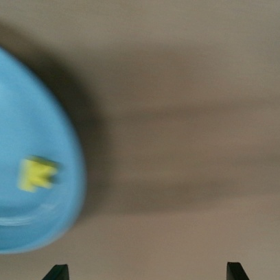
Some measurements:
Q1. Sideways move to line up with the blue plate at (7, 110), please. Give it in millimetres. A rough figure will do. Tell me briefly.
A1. Looks like 111 mm left.

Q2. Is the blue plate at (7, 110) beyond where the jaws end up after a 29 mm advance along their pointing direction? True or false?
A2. True

